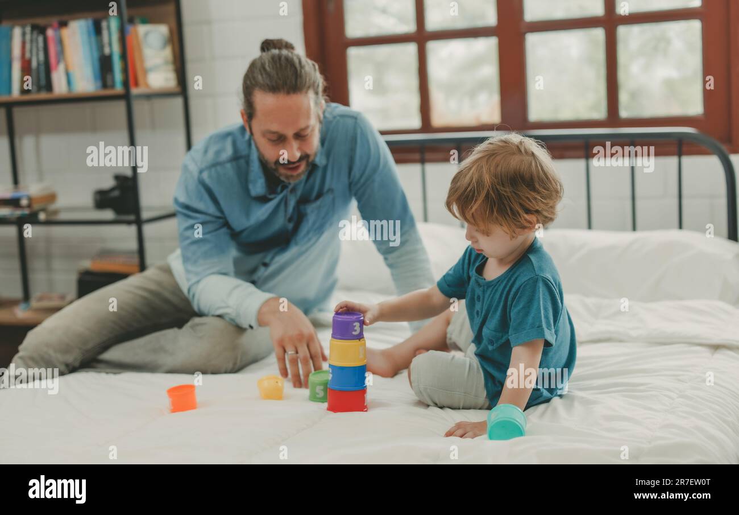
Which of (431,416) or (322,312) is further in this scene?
(322,312)

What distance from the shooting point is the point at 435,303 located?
1.57 meters

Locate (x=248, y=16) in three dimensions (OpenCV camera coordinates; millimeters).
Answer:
(-439, -872, 2803)

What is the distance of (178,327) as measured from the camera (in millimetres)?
1997

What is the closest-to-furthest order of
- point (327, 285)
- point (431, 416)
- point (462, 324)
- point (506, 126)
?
1. point (431, 416)
2. point (462, 324)
3. point (327, 285)
4. point (506, 126)

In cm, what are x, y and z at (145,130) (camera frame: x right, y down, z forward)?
(-86, -48, 296)

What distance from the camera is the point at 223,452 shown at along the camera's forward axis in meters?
1.17

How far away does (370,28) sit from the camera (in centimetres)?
278

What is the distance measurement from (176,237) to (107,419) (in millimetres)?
1706

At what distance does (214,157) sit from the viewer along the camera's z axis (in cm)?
182

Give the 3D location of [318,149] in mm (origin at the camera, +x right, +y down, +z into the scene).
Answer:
(-120, -251, 1810)

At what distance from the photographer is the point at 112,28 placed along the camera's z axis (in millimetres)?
2631

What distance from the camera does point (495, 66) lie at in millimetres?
2660

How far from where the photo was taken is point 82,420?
1396 mm

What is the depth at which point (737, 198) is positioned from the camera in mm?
2336

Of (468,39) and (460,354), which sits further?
(468,39)

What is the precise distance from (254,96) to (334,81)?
3.95ft

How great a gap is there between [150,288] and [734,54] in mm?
1837

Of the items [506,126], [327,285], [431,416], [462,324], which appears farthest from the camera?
[506,126]

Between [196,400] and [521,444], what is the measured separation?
666 millimetres

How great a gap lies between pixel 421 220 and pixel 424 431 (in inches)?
61.4

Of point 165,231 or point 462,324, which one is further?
point 165,231

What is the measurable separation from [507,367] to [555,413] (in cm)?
12
